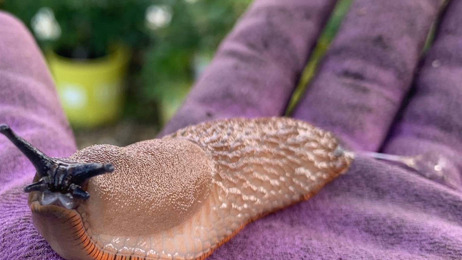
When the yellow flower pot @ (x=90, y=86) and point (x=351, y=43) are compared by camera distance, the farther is the yellow flower pot @ (x=90, y=86).
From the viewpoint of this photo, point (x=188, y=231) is 53 centimetres away.
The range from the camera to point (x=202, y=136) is 61 centimetres.
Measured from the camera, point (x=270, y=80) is 79 centimetres away.
